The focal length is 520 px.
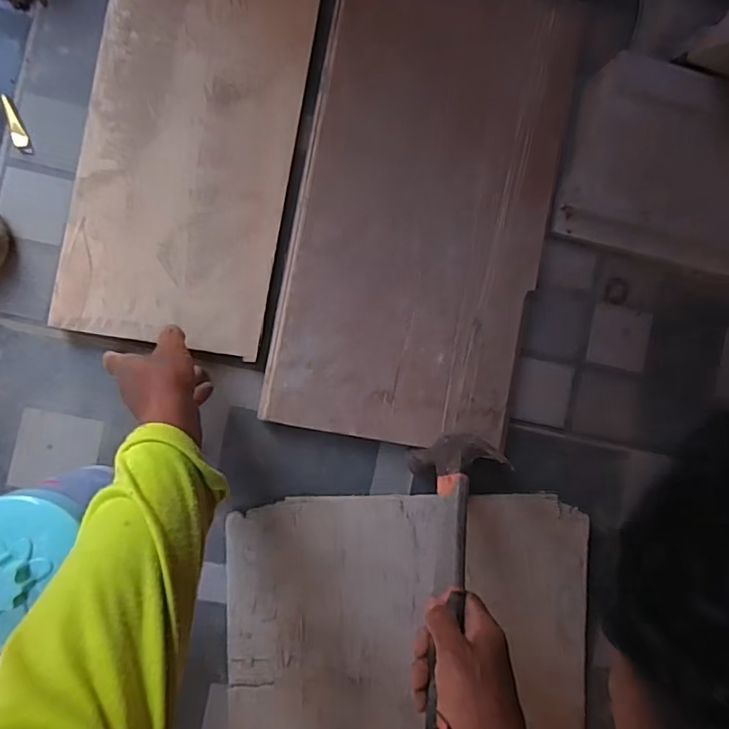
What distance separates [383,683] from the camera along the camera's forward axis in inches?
22.40

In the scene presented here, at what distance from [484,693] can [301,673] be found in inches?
10.37

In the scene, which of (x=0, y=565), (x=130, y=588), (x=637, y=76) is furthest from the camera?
(x=637, y=76)

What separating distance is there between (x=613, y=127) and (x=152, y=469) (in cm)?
54.2

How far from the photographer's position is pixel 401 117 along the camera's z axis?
21.39 inches

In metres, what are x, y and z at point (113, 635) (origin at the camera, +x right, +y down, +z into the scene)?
(-0.125, 0.135, 0.265)

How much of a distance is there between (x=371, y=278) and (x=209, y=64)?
278 mm

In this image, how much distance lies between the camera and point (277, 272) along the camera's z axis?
21.81 inches

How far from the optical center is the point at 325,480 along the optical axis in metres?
0.562

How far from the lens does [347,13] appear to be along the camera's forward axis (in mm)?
533

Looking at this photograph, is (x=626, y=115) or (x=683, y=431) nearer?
(x=626, y=115)

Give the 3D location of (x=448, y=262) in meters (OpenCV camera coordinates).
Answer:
(0.093, -0.114, 0.573)

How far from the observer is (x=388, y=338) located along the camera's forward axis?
1.857 ft

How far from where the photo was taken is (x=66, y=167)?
1.774ft

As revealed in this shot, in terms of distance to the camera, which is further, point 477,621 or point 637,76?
point 637,76

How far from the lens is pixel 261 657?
0.560 metres

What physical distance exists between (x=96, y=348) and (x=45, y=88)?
0.906 ft

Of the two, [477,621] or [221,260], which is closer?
[477,621]

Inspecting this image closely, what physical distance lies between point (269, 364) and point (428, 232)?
224 mm

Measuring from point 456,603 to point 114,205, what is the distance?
49.9 centimetres

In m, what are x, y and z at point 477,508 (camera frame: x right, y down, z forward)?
(0.123, 0.155, 0.571)

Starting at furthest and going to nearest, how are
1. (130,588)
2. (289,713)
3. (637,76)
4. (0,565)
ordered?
(289,713), (637,76), (0,565), (130,588)

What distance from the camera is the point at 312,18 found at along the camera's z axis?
0.541 metres
